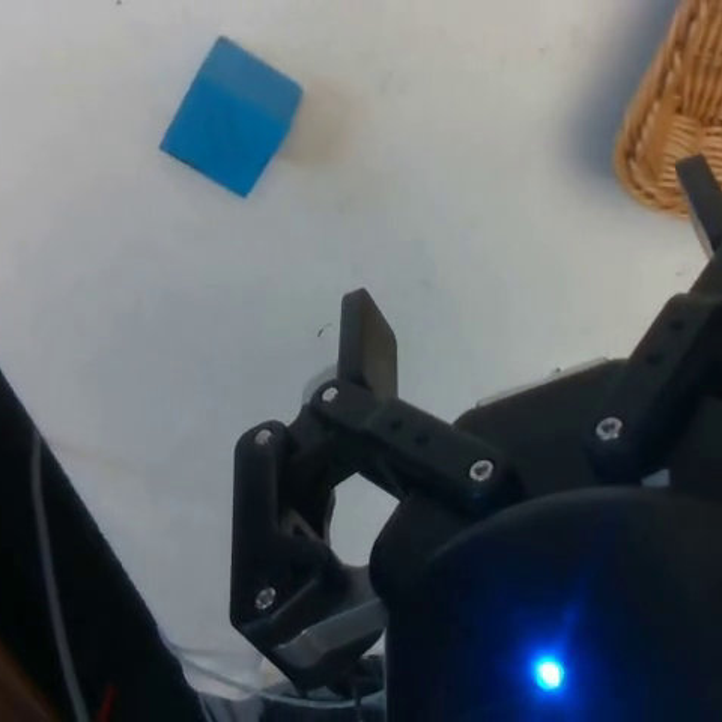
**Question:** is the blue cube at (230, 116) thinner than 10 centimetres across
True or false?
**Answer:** True

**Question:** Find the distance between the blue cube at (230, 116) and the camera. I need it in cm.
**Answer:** 44.7

